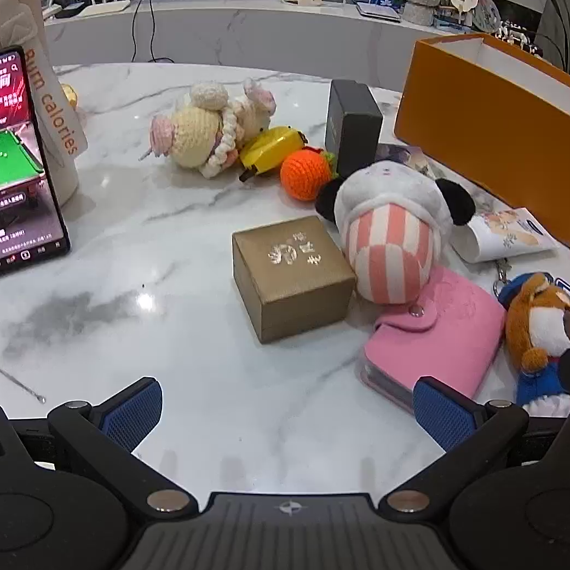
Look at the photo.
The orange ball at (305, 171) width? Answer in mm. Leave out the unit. 37
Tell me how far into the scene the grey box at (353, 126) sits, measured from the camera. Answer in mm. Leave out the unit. 314
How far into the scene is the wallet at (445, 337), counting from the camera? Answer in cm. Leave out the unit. 23.9
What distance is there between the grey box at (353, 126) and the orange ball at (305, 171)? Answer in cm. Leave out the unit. 5.6
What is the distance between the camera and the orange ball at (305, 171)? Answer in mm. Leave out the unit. 314
